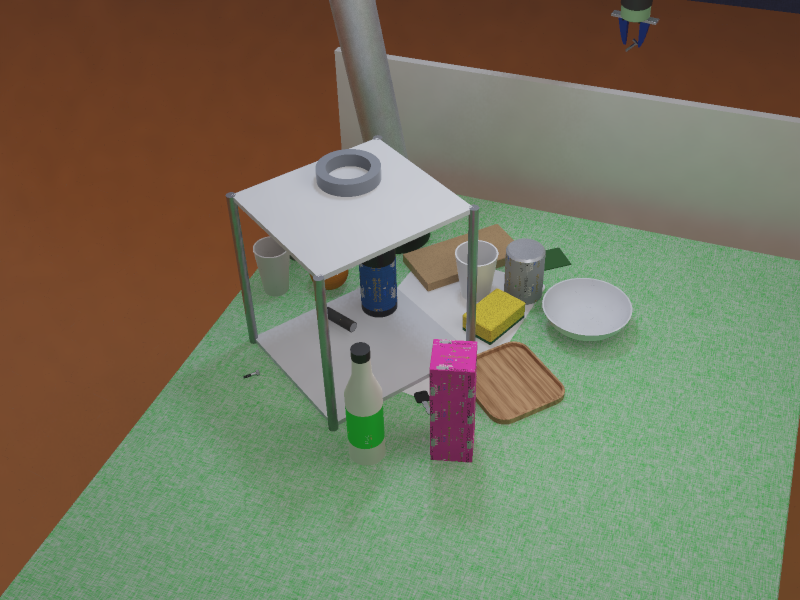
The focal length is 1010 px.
| the tile near (555,259) depth value | 7 feet |
| the cup near (483,269) depth value | 6 feet |
| the battery near (341,320) depth value | 6 feet |
| the bottle near (379,285) depth value | 6 feet |
| the spot at (652,131) depth value | 7 feet |
| the spot at (143,13) depth value | 15 feet |
